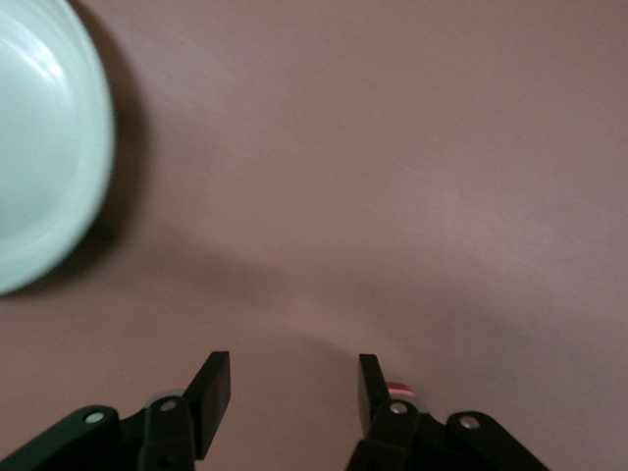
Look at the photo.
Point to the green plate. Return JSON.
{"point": [40, 147]}

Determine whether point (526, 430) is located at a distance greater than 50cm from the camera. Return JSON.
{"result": false}

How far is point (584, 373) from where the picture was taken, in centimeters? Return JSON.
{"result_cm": 26.1}

